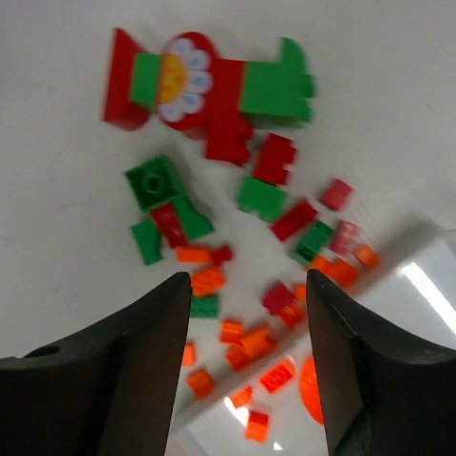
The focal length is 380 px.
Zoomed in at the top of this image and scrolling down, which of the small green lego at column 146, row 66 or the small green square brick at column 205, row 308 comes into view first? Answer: the small green lego
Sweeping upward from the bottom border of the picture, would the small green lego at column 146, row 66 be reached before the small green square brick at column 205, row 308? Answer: no
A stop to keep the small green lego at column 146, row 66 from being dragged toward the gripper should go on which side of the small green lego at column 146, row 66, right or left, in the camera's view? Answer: right
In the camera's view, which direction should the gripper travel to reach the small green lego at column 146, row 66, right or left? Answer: left
